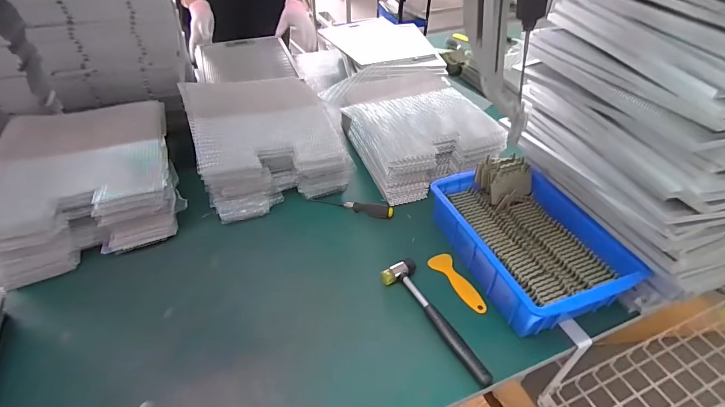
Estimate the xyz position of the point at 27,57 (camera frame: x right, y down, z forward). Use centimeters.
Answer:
(-61.5, -26.8, 68.3)

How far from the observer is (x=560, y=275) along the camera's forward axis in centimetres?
55.8

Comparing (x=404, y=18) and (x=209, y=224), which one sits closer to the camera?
(x=209, y=224)

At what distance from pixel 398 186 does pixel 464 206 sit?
0.457 feet

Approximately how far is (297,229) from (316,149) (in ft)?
0.526

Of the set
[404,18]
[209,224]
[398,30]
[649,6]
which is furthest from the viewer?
[404,18]

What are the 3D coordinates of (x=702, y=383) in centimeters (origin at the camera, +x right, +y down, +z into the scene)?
(61.6, 32.6, 67.4)

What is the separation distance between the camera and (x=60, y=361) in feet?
1.732

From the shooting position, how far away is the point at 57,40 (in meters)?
0.719

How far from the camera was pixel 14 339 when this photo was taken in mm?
526

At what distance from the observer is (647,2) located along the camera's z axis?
1.491 feet

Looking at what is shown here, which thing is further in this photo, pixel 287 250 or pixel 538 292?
pixel 287 250

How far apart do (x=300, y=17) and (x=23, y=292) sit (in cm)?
89.4

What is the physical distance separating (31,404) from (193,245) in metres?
0.289

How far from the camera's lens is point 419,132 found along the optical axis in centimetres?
74.8

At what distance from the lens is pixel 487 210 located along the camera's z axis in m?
0.663

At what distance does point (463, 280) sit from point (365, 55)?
2.483 ft

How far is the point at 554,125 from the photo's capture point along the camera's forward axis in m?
0.601

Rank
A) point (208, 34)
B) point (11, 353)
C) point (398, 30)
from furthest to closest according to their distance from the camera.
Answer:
point (398, 30), point (208, 34), point (11, 353)

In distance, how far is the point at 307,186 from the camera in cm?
73.1

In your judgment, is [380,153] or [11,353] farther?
[380,153]

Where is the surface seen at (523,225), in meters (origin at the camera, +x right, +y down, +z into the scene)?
(0.274, 0.038, 0.634)

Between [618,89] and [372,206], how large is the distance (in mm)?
427
